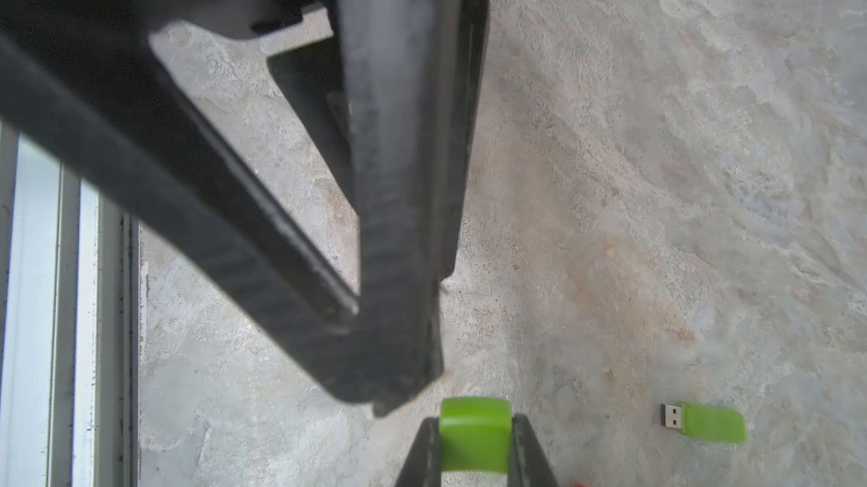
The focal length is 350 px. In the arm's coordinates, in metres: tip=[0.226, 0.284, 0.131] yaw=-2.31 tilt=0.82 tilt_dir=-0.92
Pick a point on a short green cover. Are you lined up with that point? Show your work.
Short green cover: pixel (475, 431)
Going straight down, the gripper lands at: (474, 432)
Error right in the picture ≈ -0.003 m
Error up in the picture ≈ 0.002 m
Picture right, in the arm's axes = (cos(yaw), sin(yaw)) = (cos(-2.31), sin(-2.31)) = (-0.674, -0.739)
Picture up, in the arm's axes = (-sin(yaw), cos(yaw)) = (0.739, -0.674)
Move = error right * picture right + error up * picture up = -0.003 * (-0.674, -0.739) + 0.002 * (0.739, -0.674) = (0.004, 0.001) m
New position = tip + move = (0.226, 0.284) + (0.004, 0.001) = (0.230, 0.285) m
Length of the move = sqrt(0.004^2 + 0.001^2) = 0.004 m
Lined up (within 0.02 m)? 0.004 < 0.02, so yes
